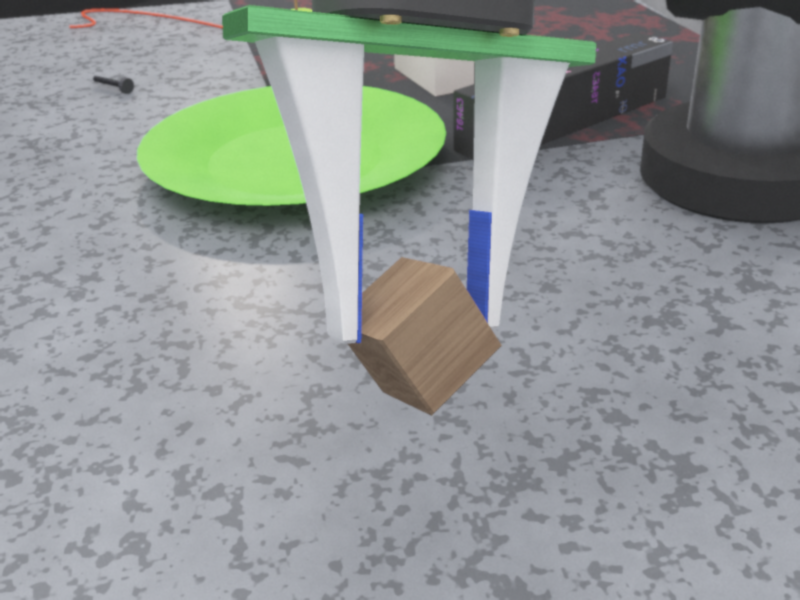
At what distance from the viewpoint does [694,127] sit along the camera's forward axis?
58.9 cm

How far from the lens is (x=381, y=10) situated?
0.205 meters

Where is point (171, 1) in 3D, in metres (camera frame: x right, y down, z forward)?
(-1.146, -1.497, 4.561)

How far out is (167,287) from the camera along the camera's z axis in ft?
1.723

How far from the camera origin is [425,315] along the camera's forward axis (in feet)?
0.740

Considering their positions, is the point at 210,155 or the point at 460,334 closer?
the point at 460,334

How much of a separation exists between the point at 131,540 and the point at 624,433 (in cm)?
21.5

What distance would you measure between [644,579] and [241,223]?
1.155 feet

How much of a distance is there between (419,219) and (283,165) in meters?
0.125

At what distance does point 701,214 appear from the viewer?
0.576 metres

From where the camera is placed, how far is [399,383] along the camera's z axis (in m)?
0.234

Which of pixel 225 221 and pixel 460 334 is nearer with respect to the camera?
pixel 460 334

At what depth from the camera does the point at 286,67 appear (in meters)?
0.205

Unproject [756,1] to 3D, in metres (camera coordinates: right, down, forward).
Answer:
(0.203, -0.170, 0.518)

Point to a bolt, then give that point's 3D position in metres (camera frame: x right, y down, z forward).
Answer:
(122, 85), at (-0.242, -0.187, 0.794)

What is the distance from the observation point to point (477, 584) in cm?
33.9

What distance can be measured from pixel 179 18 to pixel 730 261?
0.698 meters

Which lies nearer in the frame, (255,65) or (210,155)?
(210,155)
